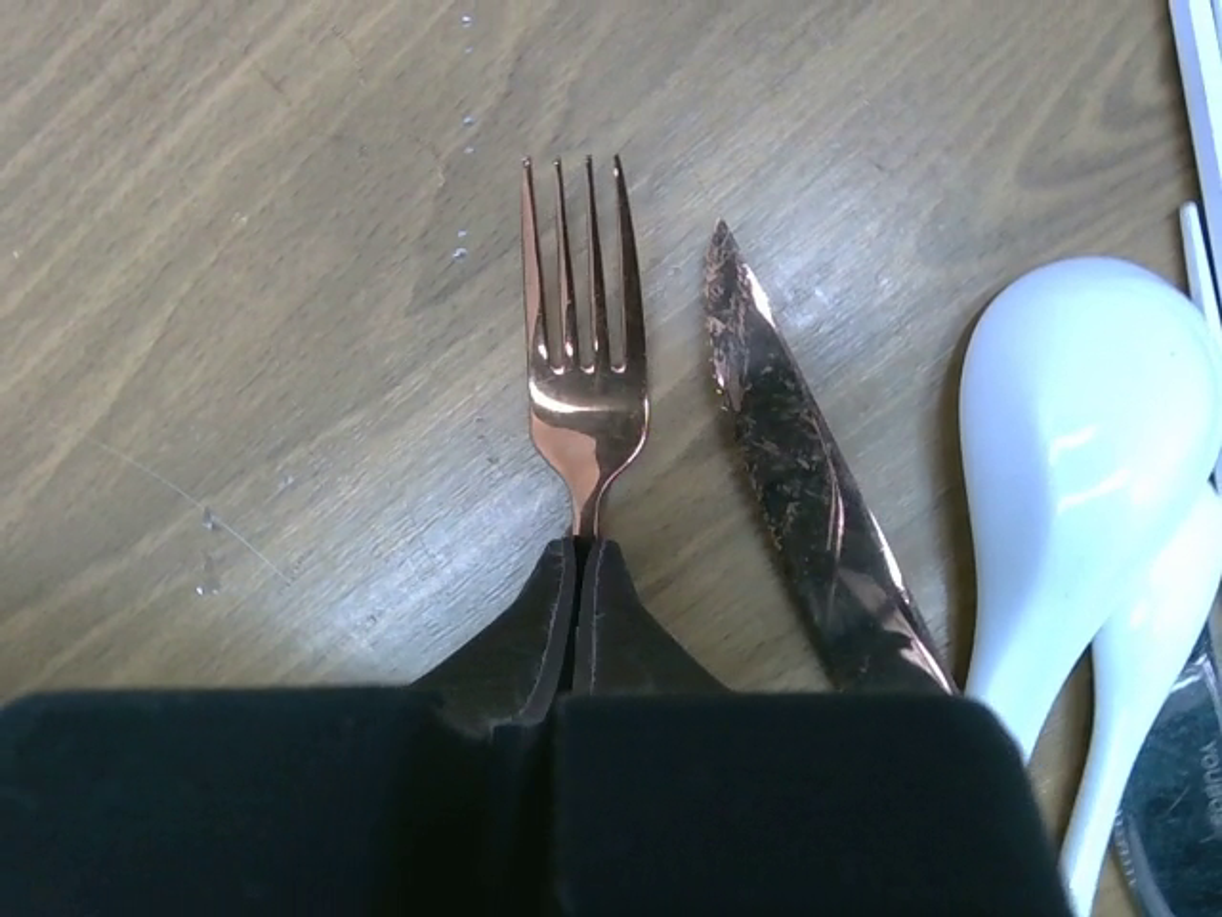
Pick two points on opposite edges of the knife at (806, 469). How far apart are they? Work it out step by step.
True size ≈ 1.9 cm
Opposite edges: (751, 496), (841, 453)
Apparent size = √((841 − 751)² + (496 − 453)²) = 100 px
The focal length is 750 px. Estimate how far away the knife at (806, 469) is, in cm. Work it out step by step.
Distance from the camera = focal length × true size / apparent size = 750 × 1.9 / 100 = 14.2 cm
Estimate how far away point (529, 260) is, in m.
0.149
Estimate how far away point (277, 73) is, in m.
0.151
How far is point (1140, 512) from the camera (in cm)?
12.5
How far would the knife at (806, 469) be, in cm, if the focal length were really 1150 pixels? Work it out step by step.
Distance from the camera = focal length × true size / apparent size = 1150 × 1.9 / 100 = 21.9 cm
